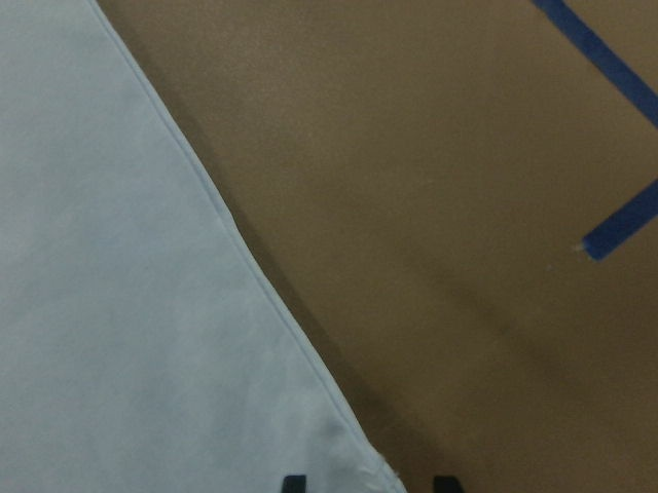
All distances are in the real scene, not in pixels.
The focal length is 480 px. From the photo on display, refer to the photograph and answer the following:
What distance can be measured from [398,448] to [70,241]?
14.4 centimetres

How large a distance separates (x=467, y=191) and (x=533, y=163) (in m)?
0.028

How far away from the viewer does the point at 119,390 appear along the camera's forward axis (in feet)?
0.558

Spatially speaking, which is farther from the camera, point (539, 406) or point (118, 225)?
point (118, 225)

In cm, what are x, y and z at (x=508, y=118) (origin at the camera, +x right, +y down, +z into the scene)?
(7.0, -5.0, 18.7)

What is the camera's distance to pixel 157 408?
0.168 metres

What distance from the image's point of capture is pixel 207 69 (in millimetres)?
198

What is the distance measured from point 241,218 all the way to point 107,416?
0.085 m

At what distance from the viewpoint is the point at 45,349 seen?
175mm

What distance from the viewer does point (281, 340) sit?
171mm

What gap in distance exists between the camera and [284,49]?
0.651 ft

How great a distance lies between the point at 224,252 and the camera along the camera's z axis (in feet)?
0.589

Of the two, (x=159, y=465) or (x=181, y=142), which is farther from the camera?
(x=181, y=142)

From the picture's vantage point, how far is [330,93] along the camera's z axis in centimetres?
19.3

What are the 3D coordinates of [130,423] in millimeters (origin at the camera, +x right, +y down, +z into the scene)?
(-71, 63, 167)

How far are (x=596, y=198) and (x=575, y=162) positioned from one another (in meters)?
0.016

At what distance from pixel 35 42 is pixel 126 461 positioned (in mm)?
177

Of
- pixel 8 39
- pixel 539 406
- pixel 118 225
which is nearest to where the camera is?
pixel 539 406

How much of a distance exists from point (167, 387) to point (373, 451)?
0.249ft

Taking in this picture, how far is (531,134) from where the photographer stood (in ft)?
0.607

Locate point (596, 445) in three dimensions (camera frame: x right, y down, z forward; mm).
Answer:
(90, 67, 159)

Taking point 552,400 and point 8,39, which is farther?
point 8,39

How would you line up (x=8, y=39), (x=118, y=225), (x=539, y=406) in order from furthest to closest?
(x=8, y=39) > (x=118, y=225) > (x=539, y=406)
